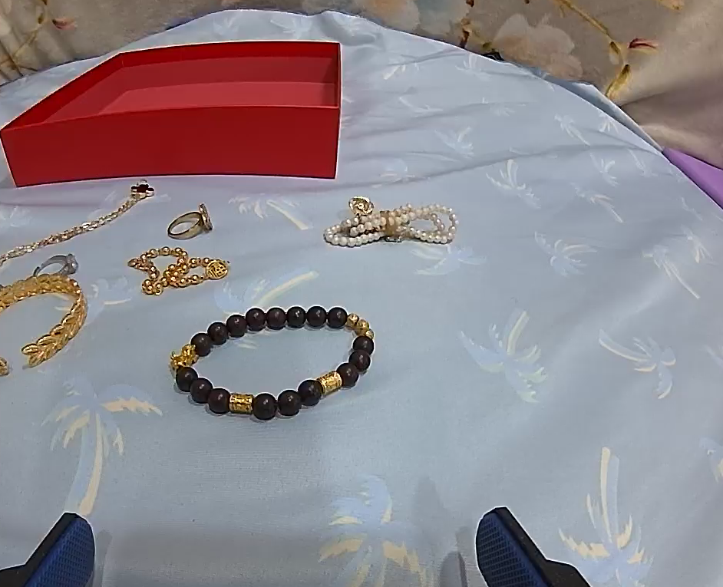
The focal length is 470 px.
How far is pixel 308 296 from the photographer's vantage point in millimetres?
202

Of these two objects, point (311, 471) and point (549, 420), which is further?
point (549, 420)

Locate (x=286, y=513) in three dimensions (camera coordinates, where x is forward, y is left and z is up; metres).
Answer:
(0.122, 0.020, -0.062)

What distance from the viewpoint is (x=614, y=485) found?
0.143 meters

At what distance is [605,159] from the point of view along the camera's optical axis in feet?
1.395

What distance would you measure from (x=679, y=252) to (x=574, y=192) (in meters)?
0.096

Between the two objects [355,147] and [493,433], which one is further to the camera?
[355,147]

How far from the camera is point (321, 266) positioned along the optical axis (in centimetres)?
22.1

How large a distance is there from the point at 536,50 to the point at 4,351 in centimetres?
66.8

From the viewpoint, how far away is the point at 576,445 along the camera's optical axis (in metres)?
0.155

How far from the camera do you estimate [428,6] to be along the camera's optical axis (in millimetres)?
538

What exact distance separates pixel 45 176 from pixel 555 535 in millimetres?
362

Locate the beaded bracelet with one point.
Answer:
[276, 361]

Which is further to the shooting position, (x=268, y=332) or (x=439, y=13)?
(x=439, y=13)

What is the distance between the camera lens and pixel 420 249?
0.244m

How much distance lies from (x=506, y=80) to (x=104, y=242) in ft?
1.498

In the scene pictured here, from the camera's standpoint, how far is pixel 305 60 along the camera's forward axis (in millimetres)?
460

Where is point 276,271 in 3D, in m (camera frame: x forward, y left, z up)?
(0.214, 0.038, 0.010)
